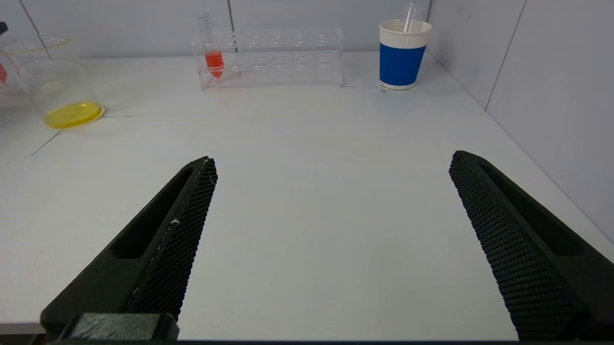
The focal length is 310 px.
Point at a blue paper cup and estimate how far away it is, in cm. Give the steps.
Position in the image: (401, 44)
Endpoints: (380, 54), (423, 55)
Span in pixels = √((423 − 380)² + (55 − 54)²) = 43 px
Actual span ≈ 6.4 cm
Distance = focal length × actual span / span in pixels = 310 × 6.4 / 43 = 46.1 cm
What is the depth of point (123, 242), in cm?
8.0
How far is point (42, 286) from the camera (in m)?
0.240
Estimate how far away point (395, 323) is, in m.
0.213
